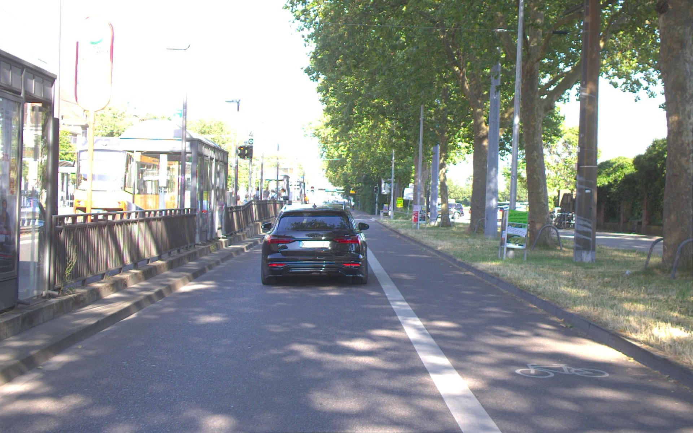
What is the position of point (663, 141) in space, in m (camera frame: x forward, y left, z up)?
(59.36, -15.32, 3.34)

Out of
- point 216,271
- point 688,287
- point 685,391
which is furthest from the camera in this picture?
point 216,271

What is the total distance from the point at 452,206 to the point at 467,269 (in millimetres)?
41763

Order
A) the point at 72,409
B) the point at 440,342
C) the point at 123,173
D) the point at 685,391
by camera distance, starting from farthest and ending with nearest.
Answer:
the point at 123,173
the point at 440,342
the point at 685,391
the point at 72,409

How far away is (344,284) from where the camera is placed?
21547mm

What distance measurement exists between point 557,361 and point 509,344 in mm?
1467

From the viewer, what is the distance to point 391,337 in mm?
13530

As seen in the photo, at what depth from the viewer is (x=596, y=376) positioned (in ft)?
34.9

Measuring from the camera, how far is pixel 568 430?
809 cm

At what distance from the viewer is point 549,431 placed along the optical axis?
8.17 meters

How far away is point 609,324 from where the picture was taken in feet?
45.0

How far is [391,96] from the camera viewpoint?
68982 mm

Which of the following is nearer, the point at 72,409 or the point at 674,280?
the point at 72,409

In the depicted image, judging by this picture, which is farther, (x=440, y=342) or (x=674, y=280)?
(x=674, y=280)

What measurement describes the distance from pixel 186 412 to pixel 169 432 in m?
0.72

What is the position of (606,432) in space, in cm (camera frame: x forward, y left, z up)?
(810, -172, -143)

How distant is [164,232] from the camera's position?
73.4 ft

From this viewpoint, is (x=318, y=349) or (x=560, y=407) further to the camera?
(x=318, y=349)

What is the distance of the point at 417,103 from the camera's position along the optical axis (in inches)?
2653

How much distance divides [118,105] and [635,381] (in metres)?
10.1

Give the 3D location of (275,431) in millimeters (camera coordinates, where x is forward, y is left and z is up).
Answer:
(8115, 451, -1428)

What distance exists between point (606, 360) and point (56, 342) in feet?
17.2

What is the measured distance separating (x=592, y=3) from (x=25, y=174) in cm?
2095
